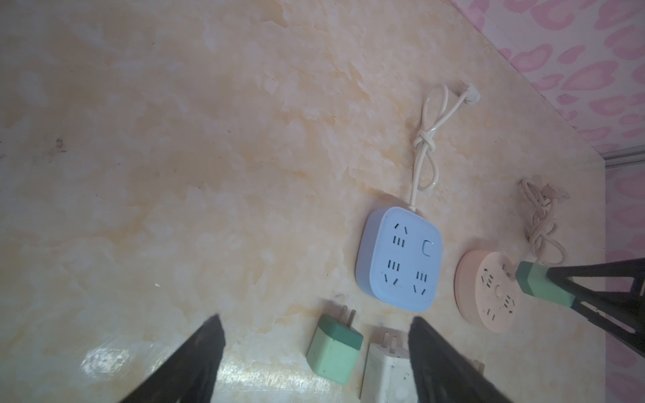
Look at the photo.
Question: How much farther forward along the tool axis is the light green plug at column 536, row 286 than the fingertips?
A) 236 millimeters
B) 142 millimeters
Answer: B)

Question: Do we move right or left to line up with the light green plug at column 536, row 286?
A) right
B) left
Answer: A)

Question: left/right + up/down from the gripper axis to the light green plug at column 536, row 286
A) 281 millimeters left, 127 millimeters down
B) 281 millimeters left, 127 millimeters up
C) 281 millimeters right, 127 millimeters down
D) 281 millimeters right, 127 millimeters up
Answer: C)

